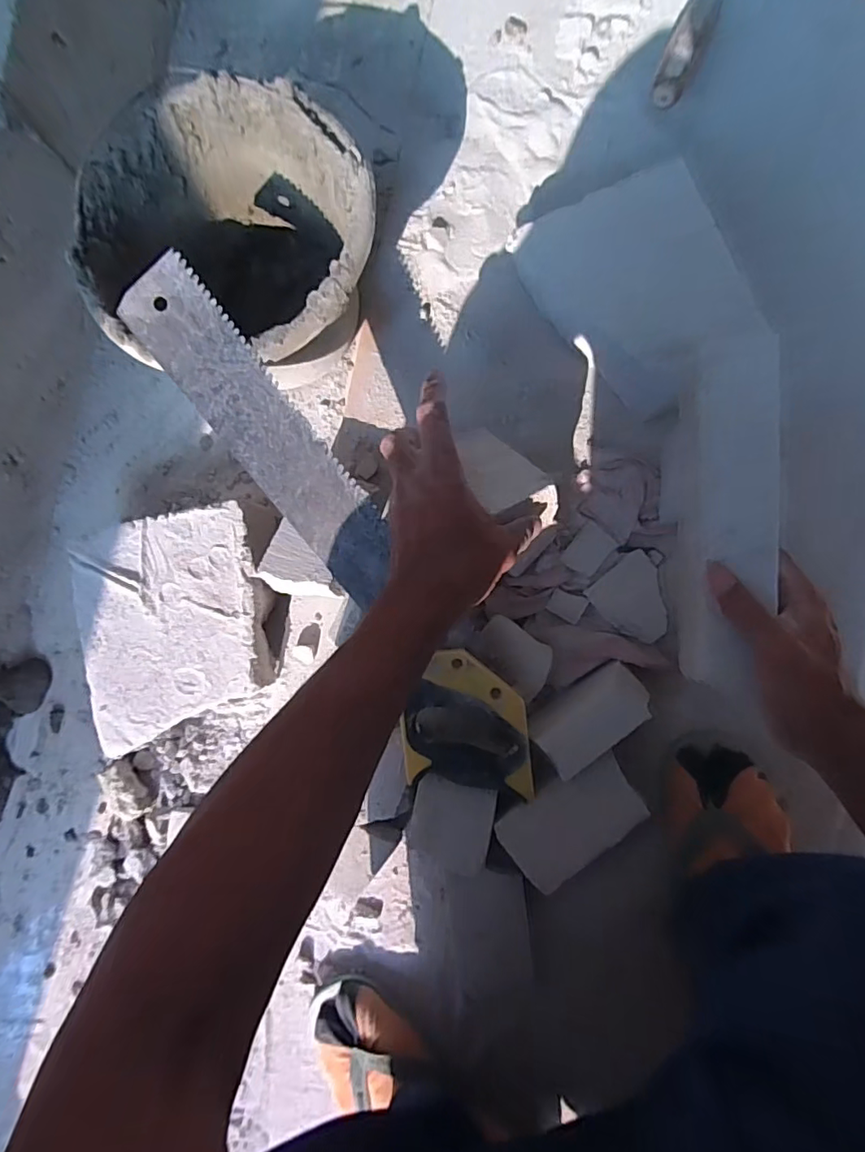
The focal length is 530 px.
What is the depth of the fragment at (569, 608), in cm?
51.4
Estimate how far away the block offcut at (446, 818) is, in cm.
49.8
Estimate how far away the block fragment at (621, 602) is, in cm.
50.8
